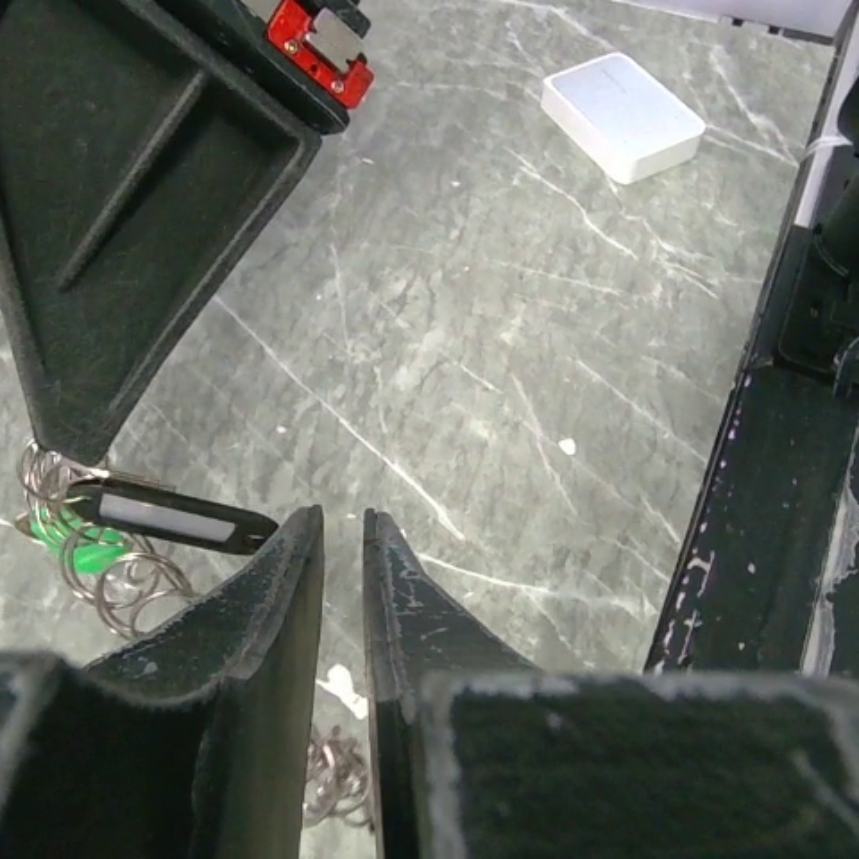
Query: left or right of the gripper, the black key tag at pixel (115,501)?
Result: Left.
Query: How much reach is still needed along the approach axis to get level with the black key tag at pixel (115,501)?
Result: 15 millimetres.
